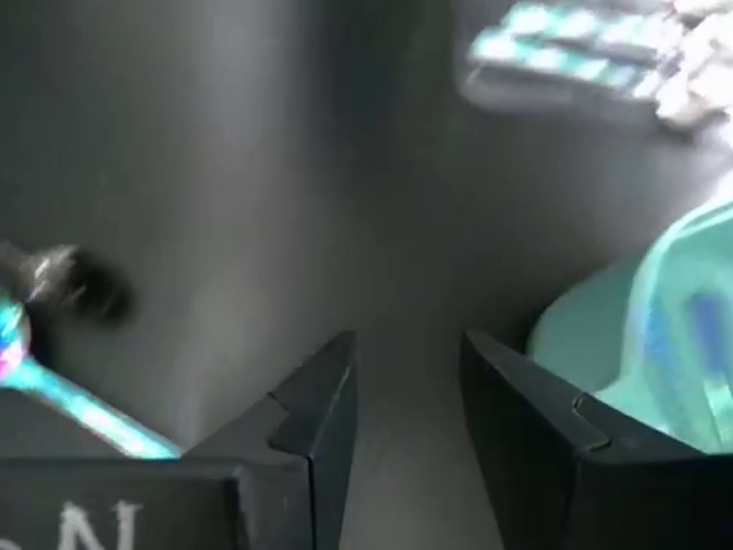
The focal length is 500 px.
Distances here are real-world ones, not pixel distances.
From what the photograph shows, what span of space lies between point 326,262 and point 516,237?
0.112 metres

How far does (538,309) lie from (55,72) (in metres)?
0.298

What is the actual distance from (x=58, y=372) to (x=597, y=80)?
1.151 ft

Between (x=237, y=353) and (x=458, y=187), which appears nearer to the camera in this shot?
(x=237, y=353)

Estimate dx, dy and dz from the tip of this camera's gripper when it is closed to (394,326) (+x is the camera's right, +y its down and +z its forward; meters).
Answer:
(0.004, 0.010, 0.159)

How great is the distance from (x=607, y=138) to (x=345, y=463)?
29.5 cm

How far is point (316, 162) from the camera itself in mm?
279

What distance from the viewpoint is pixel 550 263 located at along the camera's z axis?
288mm

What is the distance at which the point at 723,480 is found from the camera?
3.8cm

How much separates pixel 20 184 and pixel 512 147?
0.894 feet

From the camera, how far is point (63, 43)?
27.3 cm

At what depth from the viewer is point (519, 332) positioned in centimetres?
27.8

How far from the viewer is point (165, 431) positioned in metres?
0.243

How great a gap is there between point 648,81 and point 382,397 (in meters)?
0.265

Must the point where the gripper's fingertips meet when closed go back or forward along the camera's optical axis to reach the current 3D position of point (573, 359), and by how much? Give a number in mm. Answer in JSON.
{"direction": "forward", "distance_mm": 102}

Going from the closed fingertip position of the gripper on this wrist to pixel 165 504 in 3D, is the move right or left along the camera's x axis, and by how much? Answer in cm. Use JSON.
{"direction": "left", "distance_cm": 2.6}

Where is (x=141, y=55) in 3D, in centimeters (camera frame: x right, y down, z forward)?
(-12.7, -12.4, 27.8)

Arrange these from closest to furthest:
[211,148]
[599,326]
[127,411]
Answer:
[599,326] < [127,411] < [211,148]

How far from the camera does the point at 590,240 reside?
294mm

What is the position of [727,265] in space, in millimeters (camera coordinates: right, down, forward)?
(213, -6, 287)

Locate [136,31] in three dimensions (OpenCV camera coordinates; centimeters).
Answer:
(-13.1, -13.9, 28.0)

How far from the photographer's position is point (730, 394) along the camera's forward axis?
0.933 ft

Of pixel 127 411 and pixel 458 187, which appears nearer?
pixel 127 411

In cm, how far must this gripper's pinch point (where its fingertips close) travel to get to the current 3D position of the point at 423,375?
16.2

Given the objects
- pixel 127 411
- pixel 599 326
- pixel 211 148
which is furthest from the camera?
pixel 211 148

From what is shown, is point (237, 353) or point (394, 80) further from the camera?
point (394, 80)

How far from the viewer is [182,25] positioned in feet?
0.933
